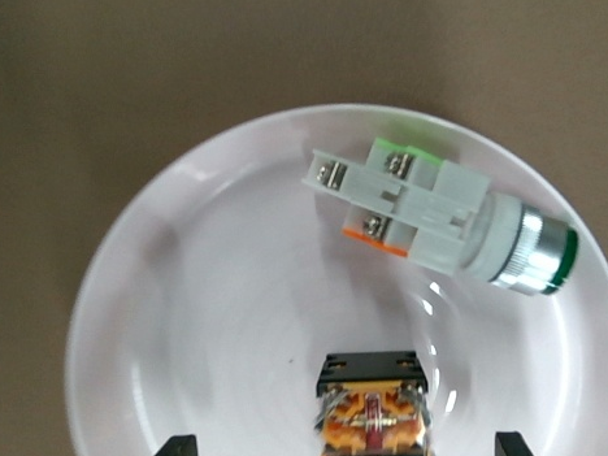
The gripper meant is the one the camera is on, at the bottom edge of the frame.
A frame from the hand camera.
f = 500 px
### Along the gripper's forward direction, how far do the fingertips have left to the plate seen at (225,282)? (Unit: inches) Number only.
0.6

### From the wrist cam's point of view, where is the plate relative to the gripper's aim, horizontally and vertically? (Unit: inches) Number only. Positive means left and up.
(1.7, 2.0)

